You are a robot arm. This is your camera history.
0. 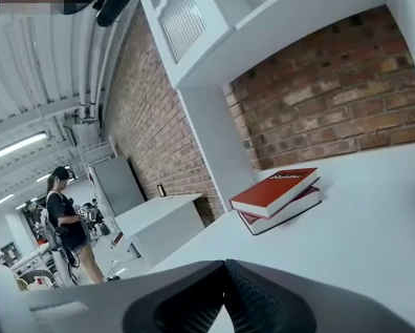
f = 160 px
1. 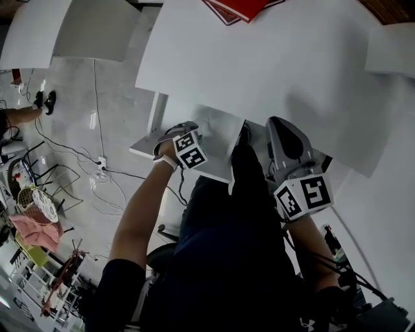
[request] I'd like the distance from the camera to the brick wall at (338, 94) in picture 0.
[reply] Somewhere near 40.3 cm.
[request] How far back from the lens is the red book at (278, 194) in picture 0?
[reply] The camera is 36.2 cm from the red book at (278, 194) in picture 0.
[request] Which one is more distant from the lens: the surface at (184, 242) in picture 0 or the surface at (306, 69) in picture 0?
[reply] The surface at (184, 242) in picture 0 sits farther back.
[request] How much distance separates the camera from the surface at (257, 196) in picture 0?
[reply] That's 40.7 cm.
